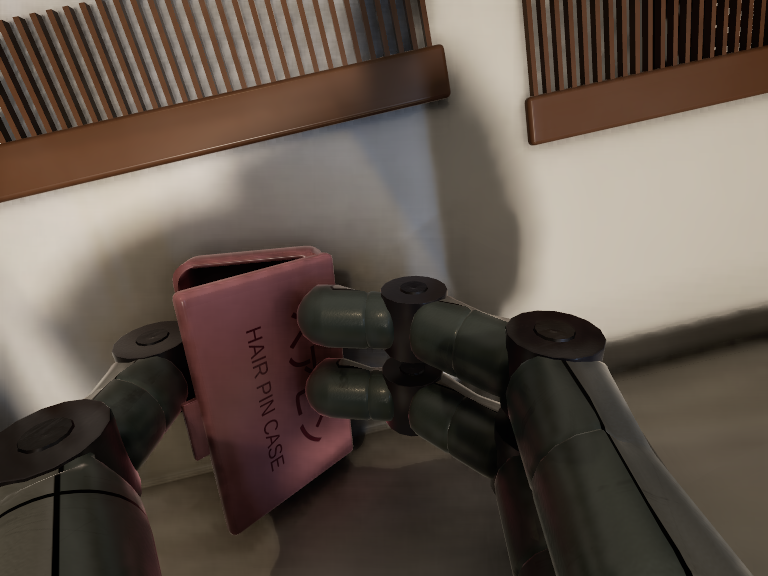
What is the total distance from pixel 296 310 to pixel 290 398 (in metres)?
0.025

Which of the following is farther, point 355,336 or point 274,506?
point 274,506

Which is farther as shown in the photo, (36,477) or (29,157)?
(29,157)

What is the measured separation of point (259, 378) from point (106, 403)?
0.113ft

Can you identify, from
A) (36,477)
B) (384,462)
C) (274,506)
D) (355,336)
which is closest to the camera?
(36,477)

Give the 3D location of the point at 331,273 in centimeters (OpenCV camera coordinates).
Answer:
(-1.5, -0.4, 12.0)

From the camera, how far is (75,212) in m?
0.123

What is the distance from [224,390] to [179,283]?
4.0cm

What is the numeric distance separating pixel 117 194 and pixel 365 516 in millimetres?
121

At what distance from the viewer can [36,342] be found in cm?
13.3

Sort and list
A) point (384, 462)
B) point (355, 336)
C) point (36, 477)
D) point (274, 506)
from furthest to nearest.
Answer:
point (384, 462), point (274, 506), point (355, 336), point (36, 477)

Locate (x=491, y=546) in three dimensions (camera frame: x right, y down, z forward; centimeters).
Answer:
(2.8, 6.7, 10.6)

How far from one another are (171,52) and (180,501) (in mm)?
142

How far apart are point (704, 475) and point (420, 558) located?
0.082 metres

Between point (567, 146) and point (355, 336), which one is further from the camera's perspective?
point (567, 146)

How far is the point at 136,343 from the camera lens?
0.102m

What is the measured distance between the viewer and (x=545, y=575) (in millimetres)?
62

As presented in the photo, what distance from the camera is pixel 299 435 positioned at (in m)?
0.121

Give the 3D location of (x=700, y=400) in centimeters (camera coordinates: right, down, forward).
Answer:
(10.9, 3.9, 14.2)

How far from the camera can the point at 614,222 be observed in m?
0.147

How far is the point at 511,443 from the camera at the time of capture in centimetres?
8.3

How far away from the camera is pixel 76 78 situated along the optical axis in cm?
11.1

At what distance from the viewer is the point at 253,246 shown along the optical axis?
5.23 inches
